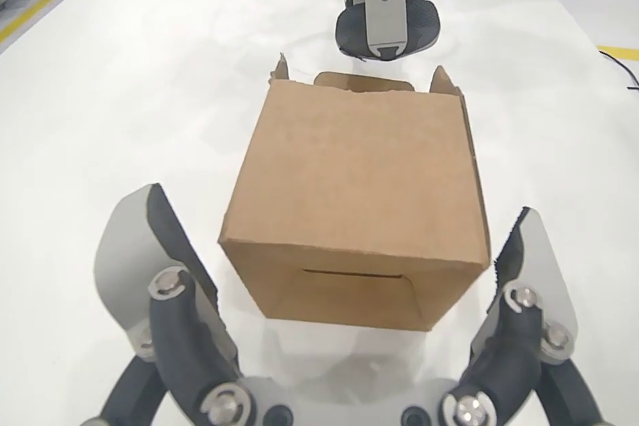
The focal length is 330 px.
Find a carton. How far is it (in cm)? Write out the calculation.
Location: (357, 196)
Edges: (234, 187), (484, 204)
Span in pixels = √((484 - 234)² + (204 - 187)²) = 251 px
Actual span ≈ 8.0 cm
Distance from the camera = focal length · actual span / span in pixels = 330 · 8.0 / 251 = 10.5 cm
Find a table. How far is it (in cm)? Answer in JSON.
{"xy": [105, 102], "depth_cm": 24.7}
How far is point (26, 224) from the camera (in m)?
0.181
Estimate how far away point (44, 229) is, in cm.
17.9
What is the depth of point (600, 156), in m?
0.233
